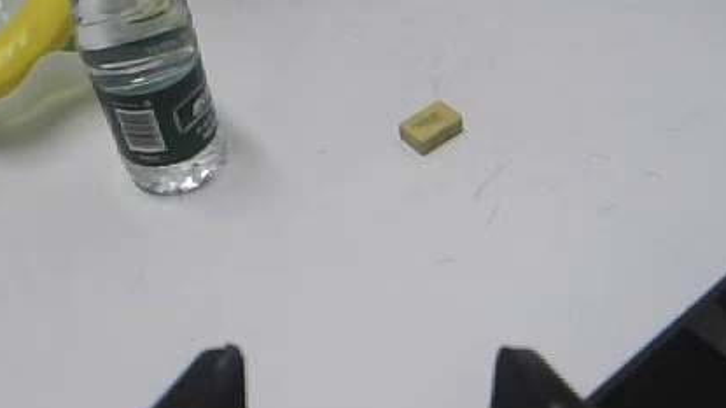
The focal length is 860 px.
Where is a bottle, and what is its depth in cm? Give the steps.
Pixel: (132, 25)
Endpoints: (82, 57), (189, 14)
Size in the image = sqrt((189 - 82)**2 + (57 - 14)**2) = 115 px
Physical size ~ 5.6 cm
Depth = focal length * physical size / size in the image = 860 * 5.6 / 115 = 41.9 cm
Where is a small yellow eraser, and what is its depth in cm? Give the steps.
Pixel: (436, 123)
Endpoints: (406, 142), (455, 112)
Size in the image = sqrt((455 - 406)**2 + (142 - 112)**2) = 57 px
Physical size ~ 3.4 cm
Depth = focal length * physical size / size in the image = 860 * 3.4 / 57 = 51.3 cm
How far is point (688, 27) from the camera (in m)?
0.55
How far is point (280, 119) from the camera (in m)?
0.52
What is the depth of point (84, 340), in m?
0.43
